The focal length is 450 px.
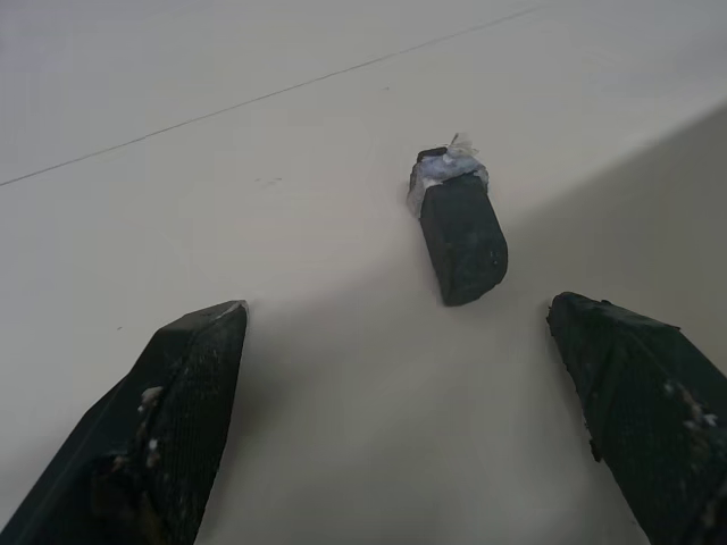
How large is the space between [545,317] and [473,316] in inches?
0.70

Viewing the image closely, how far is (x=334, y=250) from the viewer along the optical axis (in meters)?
0.119

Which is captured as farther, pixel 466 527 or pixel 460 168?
pixel 460 168

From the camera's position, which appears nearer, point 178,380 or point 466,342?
point 178,380

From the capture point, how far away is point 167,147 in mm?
142

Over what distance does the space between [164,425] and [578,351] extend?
7.5cm

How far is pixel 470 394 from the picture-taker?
9.8 centimetres

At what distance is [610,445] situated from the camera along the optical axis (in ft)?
0.250

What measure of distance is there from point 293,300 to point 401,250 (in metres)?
0.031

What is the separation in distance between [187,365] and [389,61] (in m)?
0.142

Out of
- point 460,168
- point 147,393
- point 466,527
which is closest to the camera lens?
point 147,393

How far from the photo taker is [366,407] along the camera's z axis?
0.315 feet

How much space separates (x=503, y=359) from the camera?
10.2 cm

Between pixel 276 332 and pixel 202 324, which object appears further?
pixel 276 332

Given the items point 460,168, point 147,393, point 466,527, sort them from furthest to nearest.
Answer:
point 460,168
point 466,527
point 147,393

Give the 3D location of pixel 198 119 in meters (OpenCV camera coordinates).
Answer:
(-0.055, -0.052, 0.148)

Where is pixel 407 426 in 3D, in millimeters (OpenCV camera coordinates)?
(9, 32, 94)

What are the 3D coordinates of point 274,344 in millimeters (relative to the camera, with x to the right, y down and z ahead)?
(-21, 16, 103)

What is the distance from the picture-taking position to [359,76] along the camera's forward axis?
0.164 meters

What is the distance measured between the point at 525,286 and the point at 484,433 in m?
0.039

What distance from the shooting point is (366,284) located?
0.113 metres

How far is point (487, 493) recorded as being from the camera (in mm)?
87
